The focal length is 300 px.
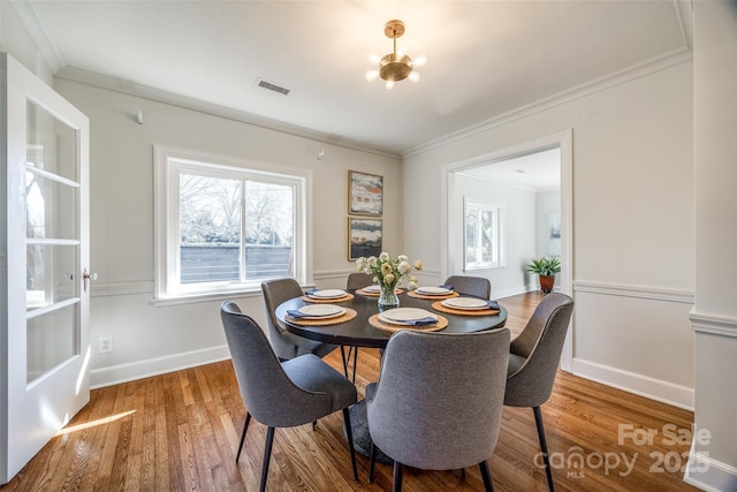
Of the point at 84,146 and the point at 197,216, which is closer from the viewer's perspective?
the point at 84,146

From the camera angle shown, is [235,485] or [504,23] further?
[504,23]

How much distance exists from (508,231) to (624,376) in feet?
14.7

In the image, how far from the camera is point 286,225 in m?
3.45

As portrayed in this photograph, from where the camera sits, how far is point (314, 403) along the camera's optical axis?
4.19 feet

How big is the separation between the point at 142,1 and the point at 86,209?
1416 mm

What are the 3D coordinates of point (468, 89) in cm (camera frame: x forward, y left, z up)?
(251, -84, 133)

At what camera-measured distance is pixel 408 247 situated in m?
4.25

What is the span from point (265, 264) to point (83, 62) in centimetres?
213

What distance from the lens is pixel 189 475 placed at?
147cm

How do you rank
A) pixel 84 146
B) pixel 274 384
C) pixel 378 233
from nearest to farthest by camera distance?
pixel 274 384, pixel 84 146, pixel 378 233

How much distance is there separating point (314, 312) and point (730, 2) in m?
2.42

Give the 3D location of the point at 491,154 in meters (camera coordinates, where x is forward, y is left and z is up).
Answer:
(3.16, -1.31, 0.97)

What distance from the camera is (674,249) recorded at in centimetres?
211

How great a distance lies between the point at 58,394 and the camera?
1798 millimetres

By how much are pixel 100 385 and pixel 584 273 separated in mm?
4081

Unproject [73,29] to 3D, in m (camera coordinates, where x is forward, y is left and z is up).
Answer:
(1.81, 1.81, 1.33)

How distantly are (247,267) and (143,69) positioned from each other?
1866 mm

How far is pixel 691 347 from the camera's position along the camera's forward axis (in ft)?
6.66

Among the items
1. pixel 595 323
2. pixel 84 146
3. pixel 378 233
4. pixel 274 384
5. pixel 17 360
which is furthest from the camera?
pixel 378 233

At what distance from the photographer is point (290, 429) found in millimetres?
1859

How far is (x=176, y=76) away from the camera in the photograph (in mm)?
2328

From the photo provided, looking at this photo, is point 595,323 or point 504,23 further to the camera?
point 595,323
